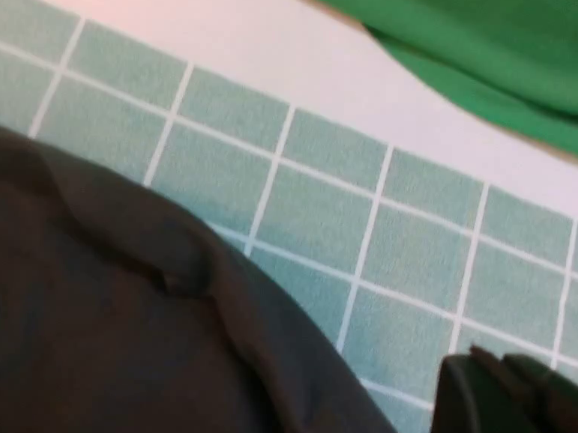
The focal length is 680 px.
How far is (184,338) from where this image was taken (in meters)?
0.256

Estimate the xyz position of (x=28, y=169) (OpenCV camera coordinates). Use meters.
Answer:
(-0.099, -0.018, 0.254)

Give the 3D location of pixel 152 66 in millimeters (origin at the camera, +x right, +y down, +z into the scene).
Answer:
(-58, -64, 289)

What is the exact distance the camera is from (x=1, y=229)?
0.246 m

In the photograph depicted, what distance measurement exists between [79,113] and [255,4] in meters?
0.097

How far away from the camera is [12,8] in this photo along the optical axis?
0.908 ft

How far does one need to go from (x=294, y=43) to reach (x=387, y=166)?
70mm

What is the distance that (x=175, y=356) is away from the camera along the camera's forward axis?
0.253 metres

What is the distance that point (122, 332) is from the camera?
0.251 meters

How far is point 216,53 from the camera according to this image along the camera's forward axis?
29.9 centimetres

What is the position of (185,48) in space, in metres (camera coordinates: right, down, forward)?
(-0.045, -0.073, 0.296)

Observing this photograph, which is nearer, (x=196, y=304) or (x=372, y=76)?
(x=196, y=304)

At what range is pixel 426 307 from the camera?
29.6 centimetres

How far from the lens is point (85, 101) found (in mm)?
275

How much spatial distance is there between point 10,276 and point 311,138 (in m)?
0.138

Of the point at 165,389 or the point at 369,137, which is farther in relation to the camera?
the point at 369,137

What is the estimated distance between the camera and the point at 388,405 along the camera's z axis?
0.915 ft

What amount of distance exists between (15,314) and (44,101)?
8.7 centimetres

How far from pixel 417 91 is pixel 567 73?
0.208 ft

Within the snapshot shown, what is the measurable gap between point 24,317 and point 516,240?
0.707ft

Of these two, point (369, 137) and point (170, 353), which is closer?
point (170, 353)
